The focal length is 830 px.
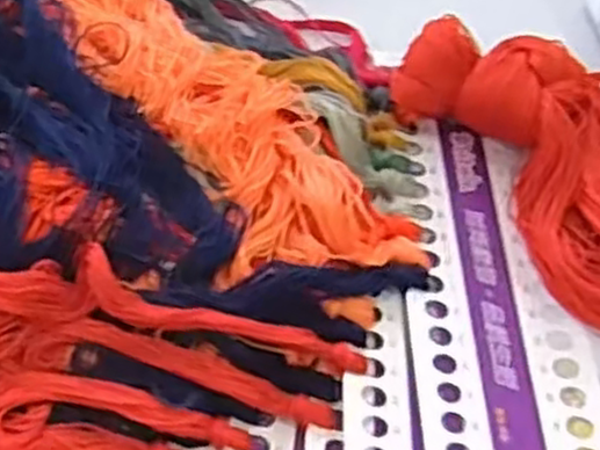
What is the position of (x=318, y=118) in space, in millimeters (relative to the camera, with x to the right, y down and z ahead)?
(9, -55, 425)

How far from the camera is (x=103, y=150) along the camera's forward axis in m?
0.40

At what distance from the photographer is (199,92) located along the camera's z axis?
1.397ft

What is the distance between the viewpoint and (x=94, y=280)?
0.36 metres

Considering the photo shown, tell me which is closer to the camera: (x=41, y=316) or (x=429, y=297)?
(x=41, y=316)

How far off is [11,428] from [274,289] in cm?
13.0

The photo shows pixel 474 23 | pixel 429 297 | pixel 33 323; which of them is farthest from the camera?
pixel 474 23

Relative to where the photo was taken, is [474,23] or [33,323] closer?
[33,323]

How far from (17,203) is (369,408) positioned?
0.18 metres

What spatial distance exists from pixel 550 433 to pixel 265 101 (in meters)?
0.20

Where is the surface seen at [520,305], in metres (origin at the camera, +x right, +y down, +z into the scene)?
(0.105, 0.038, 0.424)

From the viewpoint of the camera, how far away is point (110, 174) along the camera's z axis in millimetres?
391

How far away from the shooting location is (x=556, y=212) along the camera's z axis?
426 mm

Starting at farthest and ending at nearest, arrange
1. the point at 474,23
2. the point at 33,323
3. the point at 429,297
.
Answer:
the point at 474,23 > the point at 429,297 > the point at 33,323

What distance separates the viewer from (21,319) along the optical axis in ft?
1.18

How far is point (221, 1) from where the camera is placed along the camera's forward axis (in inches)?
19.67

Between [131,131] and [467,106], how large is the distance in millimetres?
175

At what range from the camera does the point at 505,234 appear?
0.45 m

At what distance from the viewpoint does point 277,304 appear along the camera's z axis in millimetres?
385

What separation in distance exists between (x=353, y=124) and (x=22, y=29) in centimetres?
18.3

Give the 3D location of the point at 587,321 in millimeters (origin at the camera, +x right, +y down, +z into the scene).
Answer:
(132, 44, 414)

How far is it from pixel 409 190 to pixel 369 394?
111mm
